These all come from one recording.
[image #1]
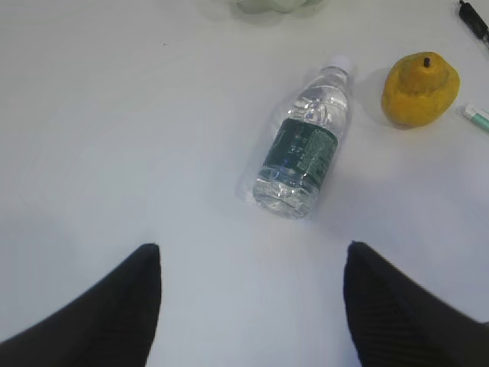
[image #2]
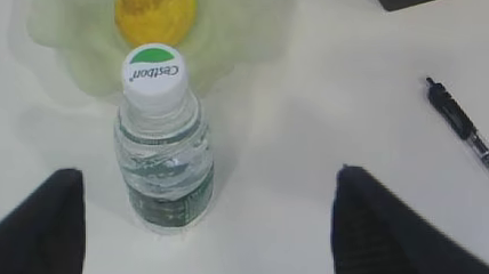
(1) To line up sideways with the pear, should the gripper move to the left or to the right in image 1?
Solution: Right.
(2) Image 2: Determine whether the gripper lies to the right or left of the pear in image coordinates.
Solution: Right.
